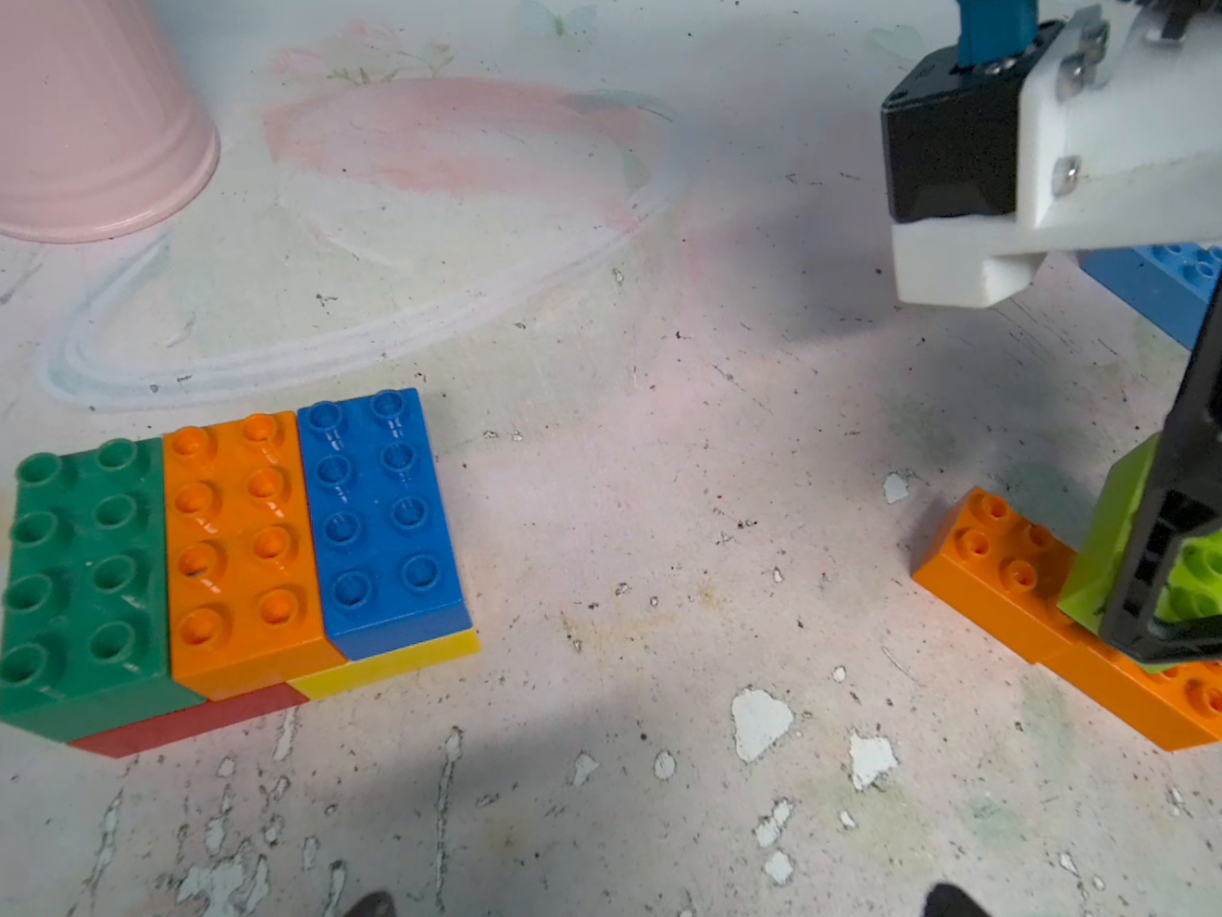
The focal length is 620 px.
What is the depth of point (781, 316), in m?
0.257
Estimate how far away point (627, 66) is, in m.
0.313
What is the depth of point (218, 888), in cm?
15.6
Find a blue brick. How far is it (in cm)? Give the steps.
Location: (387, 567)
Edge pixels: (346, 401), (402, 646)
Apparent size = sqrt((402 - 346)**2 + (646 - 401)**2) = 251 px
Actual size ~ 6.6 cm
Distance from the camera = focal length * actual size / apparent size = 620 * 6.6 / 251 = 16.3 cm
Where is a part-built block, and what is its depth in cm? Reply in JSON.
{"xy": [220, 714], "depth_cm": 16.2}
